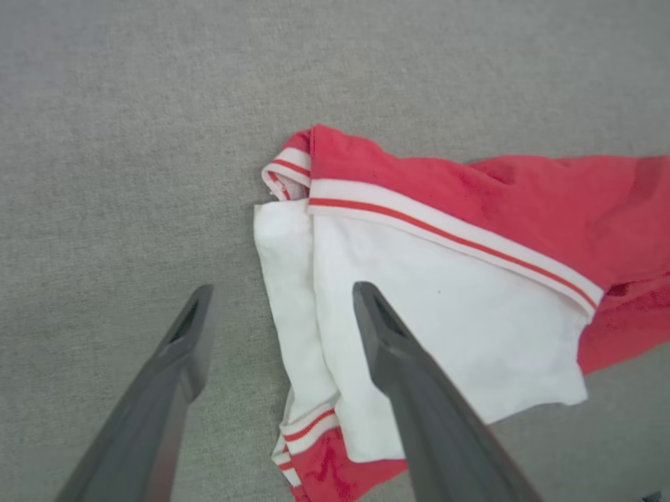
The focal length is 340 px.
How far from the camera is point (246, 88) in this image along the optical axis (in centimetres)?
20.8

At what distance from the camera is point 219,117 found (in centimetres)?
19.9

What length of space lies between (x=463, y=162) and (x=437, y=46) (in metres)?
0.10

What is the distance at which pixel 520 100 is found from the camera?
25.8 centimetres

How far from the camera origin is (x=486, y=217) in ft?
0.72

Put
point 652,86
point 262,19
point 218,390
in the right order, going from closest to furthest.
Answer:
1. point 218,390
2. point 262,19
3. point 652,86

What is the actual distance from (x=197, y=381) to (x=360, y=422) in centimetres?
12.0

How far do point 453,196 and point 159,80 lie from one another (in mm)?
196

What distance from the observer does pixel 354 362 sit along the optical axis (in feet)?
0.57

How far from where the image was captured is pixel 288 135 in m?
0.21

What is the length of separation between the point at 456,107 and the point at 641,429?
25.1 cm

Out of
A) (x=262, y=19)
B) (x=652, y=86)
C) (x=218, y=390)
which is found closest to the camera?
(x=218, y=390)

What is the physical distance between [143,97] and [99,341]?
14.6cm

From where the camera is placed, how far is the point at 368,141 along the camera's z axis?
7.80 inches

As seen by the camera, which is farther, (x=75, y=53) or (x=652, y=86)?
(x=652, y=86)

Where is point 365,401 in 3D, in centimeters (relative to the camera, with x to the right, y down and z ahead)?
(1.5, 7.5, 17.5)

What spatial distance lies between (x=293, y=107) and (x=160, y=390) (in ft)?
0.63

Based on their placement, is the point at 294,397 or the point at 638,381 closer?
the point at 294,397

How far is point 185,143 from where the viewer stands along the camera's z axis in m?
0.19

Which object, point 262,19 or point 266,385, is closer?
point 266,385

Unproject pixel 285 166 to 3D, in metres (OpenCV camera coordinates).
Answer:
(-0.028, -0.048, 0.189)

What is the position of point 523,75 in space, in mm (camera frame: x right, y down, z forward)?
(141, -133, 267)

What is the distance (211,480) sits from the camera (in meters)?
0.17
